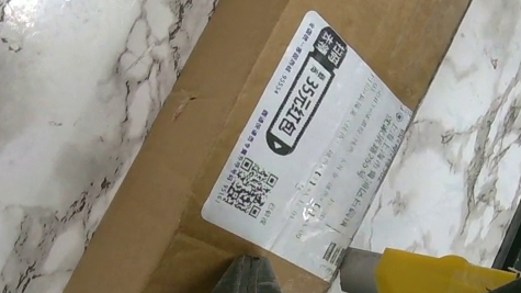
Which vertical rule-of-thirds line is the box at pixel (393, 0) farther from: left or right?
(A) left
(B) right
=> A
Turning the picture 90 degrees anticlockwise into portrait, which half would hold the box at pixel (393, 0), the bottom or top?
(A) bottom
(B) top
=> B
